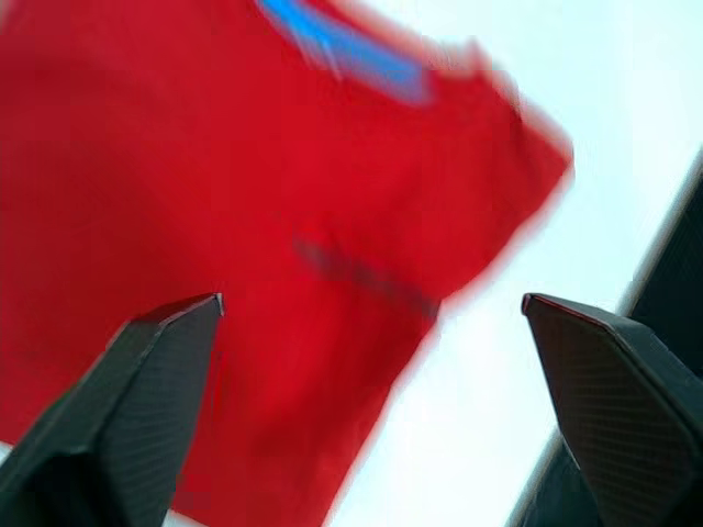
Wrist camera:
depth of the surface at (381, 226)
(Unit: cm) Estimated at 17.8 centimeters.
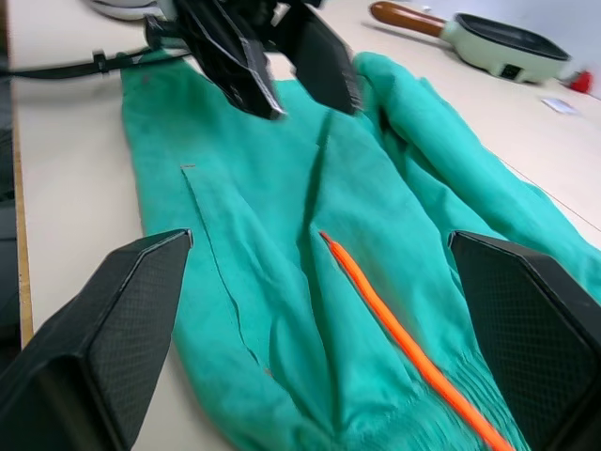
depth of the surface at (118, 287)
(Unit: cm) Estimated at 6.4 centimeters.
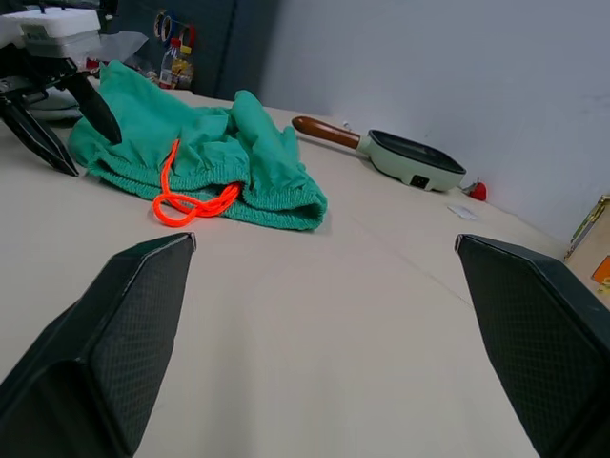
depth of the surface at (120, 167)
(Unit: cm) Estimated at 33.8 centimeters.
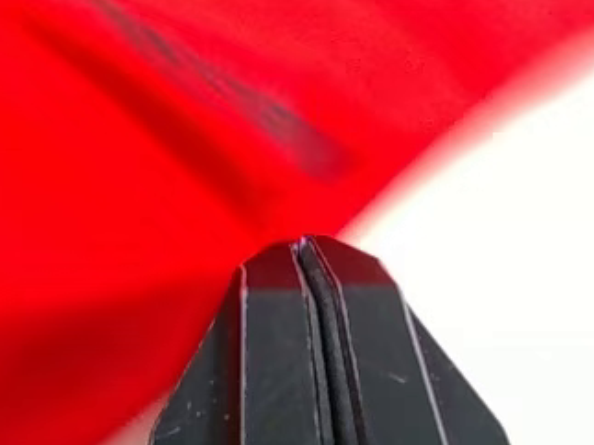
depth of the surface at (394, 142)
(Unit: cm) Estimated at 11.4 centimeters.
